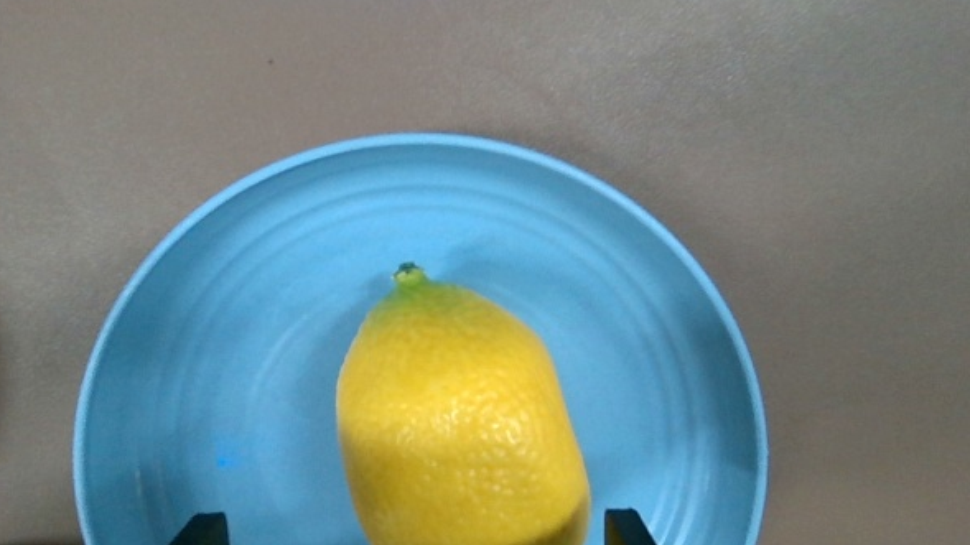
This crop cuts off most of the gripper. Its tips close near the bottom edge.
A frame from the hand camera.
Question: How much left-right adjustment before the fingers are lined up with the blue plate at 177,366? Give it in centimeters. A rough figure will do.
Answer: Best guess: 7 cm to the left.

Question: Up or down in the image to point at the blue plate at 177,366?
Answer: It's up.

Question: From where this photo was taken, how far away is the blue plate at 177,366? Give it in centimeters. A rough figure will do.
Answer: It's 19 cm away.

